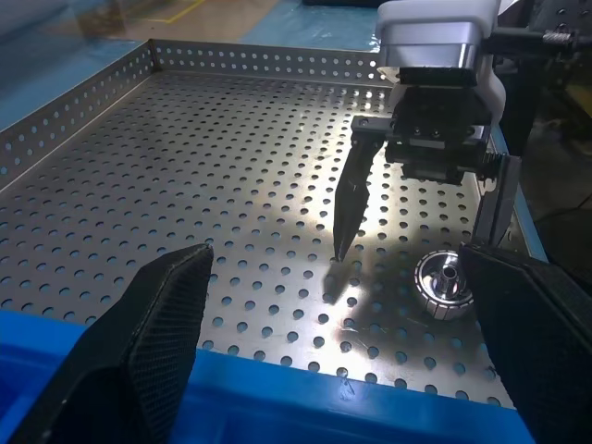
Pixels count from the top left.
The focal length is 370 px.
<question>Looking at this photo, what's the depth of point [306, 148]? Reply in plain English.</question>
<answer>Point [306, 148] appears at a camera distance of 35.5cm.</answer>
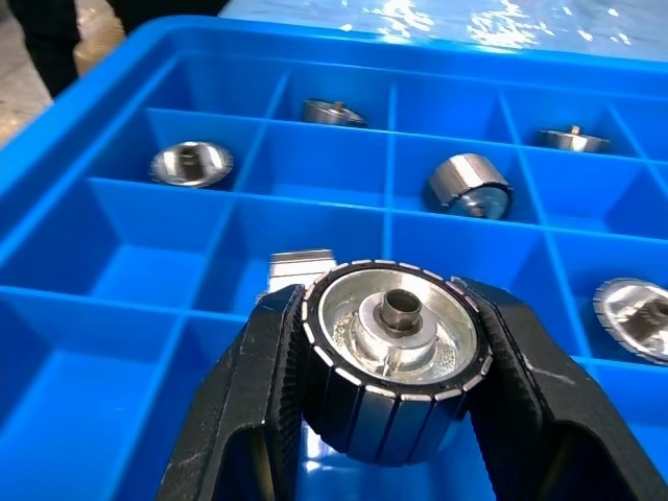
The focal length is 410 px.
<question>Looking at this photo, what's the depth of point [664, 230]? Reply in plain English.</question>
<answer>Point [664, 230] appears at a camera distance of 16.3cm.</answer>
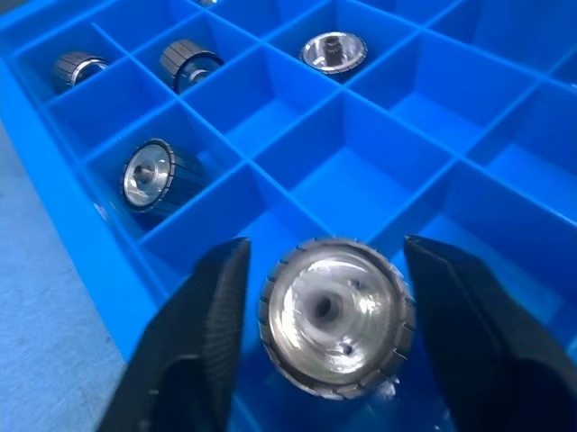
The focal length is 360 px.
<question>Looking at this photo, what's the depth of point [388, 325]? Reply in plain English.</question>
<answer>Point [388, 325] appears at a camera distance of 8.8cm.</answer>
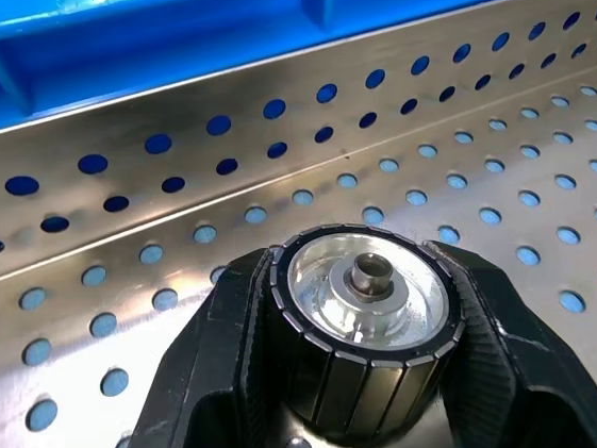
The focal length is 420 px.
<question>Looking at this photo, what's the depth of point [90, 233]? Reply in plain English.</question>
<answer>Point [90, 233] appears at a camera distance of 11.4cm.</answer>
